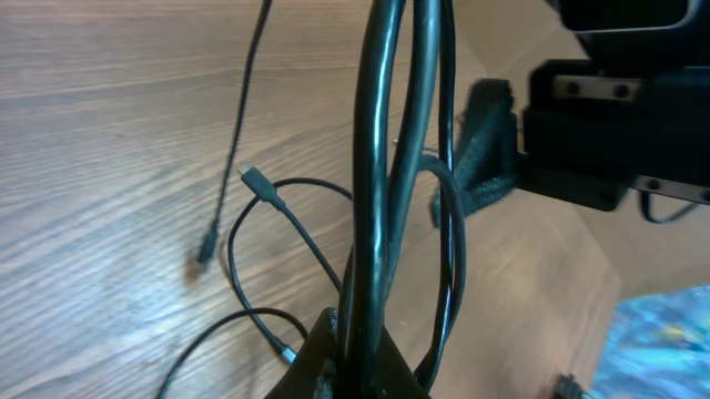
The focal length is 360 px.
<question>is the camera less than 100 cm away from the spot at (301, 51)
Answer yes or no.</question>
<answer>Yes.</answer>
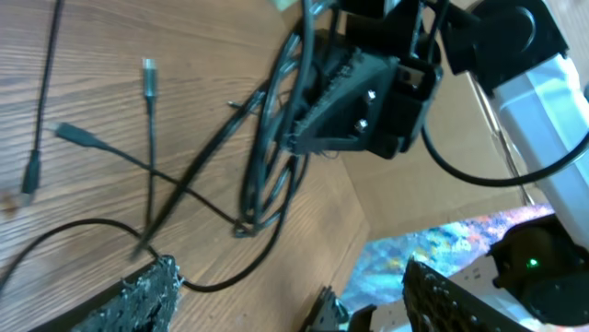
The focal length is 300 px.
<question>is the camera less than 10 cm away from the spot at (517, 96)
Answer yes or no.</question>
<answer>No.</answer>
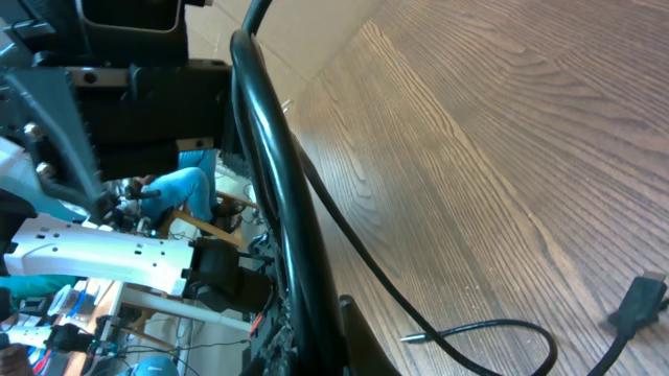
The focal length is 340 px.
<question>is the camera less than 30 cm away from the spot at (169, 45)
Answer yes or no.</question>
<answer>Yes.</answer>
